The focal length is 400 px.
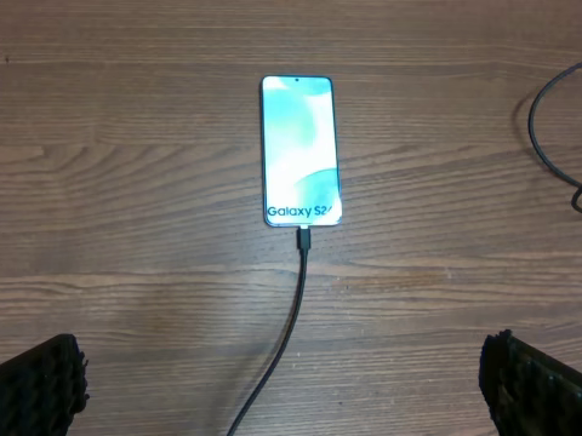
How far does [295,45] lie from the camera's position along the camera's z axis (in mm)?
429

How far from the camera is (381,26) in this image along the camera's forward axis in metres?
0.452

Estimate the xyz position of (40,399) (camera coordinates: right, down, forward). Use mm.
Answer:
(-52, 38, 80)

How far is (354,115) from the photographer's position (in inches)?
16.65

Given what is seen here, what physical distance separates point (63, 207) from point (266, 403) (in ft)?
0.848

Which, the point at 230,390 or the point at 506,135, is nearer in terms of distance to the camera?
the point at 230,390

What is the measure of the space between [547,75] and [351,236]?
1.040 feet

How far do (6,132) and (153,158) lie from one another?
0.139 meters

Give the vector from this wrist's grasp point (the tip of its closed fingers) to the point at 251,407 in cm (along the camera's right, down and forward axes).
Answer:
(-3.1, 13.5, 25.4)

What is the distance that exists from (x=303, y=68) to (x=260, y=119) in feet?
0.256

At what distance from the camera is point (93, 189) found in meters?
0.363

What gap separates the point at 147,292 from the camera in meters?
0.353

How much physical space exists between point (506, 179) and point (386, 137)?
141 mm

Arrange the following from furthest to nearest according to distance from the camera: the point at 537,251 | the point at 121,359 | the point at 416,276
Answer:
1. the point at 537,251
2. the point at 416,276
3. the point at 121,359

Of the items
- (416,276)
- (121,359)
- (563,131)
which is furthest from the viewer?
(563,131)

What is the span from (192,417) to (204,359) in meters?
0.049

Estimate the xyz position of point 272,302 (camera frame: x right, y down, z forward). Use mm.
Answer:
(-18, 79, 370)

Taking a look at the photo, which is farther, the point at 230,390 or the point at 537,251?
the point at 537,251

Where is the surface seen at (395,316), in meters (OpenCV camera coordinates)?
(0.101, 0.096, 0.386)

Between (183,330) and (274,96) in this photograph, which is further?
(274,96)

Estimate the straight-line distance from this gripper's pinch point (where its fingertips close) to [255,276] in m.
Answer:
0.279

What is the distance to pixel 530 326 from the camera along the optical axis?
0.406m

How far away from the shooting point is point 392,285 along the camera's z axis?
392 millimetres

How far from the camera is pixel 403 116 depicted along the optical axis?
1.417ft

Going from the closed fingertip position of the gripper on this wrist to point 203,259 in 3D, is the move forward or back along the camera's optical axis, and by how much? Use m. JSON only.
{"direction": "forward", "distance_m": 0.272}

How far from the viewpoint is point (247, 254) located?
1.230 ft

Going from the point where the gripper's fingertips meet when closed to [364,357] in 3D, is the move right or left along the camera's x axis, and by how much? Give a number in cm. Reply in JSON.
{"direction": "right", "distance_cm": 7.4}
